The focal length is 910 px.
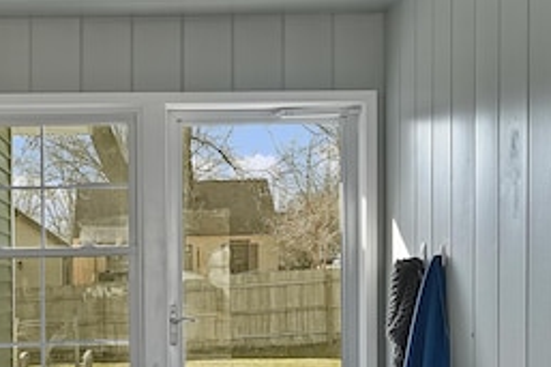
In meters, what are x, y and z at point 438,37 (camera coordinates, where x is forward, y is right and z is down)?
(3.53, 0.58, -0.52)

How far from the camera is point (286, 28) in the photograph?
13.9 feet

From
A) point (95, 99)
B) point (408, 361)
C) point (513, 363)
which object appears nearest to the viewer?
point (513, 363)

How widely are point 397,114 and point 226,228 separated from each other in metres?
0.92

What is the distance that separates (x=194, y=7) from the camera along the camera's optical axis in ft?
13.3

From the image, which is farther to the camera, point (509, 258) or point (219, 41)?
point (219, 41)

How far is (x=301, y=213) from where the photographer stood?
4.31 m

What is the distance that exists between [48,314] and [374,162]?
5.32 ft

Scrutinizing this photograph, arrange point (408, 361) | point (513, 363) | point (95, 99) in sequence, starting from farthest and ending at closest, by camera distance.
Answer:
point (95, 99) → point (408, 361) → point (513, 363)

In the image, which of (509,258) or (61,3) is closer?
(509,258)

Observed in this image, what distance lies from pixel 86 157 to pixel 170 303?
77 cm

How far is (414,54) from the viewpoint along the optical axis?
3824 mm

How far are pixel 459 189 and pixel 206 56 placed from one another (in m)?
1.46

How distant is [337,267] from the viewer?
170 inches

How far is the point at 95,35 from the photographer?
4.11m

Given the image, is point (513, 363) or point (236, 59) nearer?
point (513, 363)

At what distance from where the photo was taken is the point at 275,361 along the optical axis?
423cm

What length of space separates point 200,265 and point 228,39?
1.03 meters

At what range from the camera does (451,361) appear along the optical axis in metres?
3.27

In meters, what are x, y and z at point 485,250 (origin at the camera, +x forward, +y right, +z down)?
(2.97, 0.65, 0.21)

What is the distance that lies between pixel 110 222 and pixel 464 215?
1.67 metres

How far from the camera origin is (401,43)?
4.01 m

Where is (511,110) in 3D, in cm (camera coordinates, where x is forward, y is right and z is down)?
(281, 68, -20)
